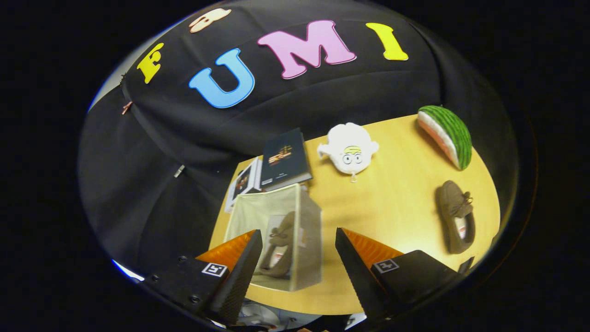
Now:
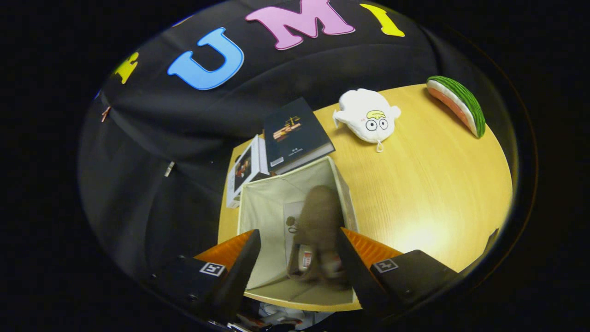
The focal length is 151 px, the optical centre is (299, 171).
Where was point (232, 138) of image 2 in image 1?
[239, 153]
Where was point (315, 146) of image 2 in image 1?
[297, 174]
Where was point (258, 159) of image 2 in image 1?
[254, 177]
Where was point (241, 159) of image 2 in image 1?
[242, 174]
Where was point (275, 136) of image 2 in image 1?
[270, 161]
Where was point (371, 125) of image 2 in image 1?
[347, 159]
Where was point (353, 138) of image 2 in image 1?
[334, 168]
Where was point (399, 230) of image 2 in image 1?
hidden
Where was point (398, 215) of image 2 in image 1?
hidden
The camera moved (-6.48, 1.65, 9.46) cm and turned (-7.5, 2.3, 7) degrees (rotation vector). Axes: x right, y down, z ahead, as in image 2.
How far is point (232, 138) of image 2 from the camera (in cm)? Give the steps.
In image 1: (239, 153)
Lens distortion: too large to triangulate
Depth by eye ≈ 74.6 cm
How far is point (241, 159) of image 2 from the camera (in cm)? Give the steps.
In image 1: (242, 174)
Lens distortion: small
With the camera's turn undone = (242, 174) rotated by (7.5, -2.3, -7) degrees = (234, 162)
Disparity in x = 234 − 241 = -7 px, too small to triangulate
Depth by eye ≈ 55.2 cm
